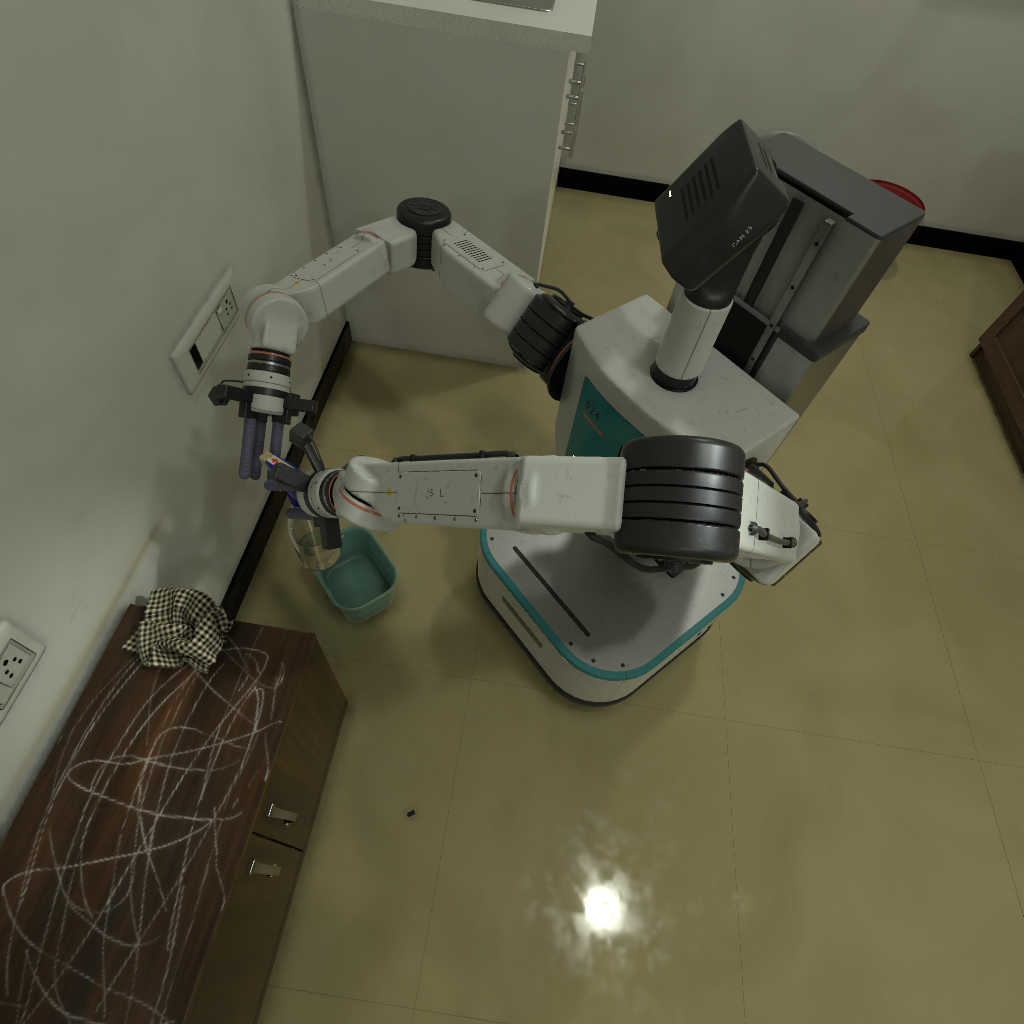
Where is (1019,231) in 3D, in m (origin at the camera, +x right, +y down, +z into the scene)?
(2.135, -1.180, 2.514)

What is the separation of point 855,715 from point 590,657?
2.420ft

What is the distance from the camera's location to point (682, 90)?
2.258m

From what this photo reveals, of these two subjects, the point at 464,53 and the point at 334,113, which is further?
the point at 334,113

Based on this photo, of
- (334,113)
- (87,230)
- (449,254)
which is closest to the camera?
(87,230)

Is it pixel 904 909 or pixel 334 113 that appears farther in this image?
pixel 334 113

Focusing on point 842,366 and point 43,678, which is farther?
point 842,366

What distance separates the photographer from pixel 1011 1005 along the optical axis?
113.8cm

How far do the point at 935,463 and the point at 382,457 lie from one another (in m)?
1.727

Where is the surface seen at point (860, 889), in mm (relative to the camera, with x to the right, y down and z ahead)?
(713, 772, 1222)

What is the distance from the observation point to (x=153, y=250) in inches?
36.63

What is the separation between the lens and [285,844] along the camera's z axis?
1046 mm

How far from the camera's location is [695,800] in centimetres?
128.7

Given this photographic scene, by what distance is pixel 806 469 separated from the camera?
1.836m

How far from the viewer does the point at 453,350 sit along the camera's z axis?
6.371ft

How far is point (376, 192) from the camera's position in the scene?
60.56 inches

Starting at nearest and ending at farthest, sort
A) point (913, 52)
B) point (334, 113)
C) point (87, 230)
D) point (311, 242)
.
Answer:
point (87, 230)
point (334, 113)
point (311, 242)
point (913, 52)

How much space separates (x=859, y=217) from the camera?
0.676 m

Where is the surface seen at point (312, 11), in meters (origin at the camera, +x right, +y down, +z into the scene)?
(-0.413, -1.036, 1.237)

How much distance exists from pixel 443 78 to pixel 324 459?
96.6 cm

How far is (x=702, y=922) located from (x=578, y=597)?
2.200ft

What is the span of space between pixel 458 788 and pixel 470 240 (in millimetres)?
1095

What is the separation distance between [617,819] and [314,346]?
4.627 feet
